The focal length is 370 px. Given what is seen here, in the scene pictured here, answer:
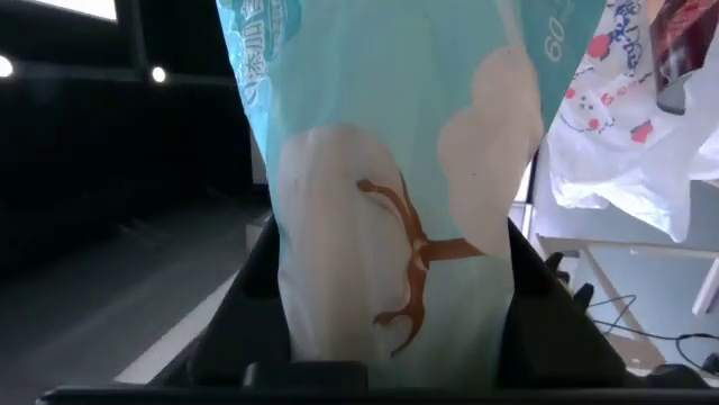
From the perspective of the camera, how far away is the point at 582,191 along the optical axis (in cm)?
34.7
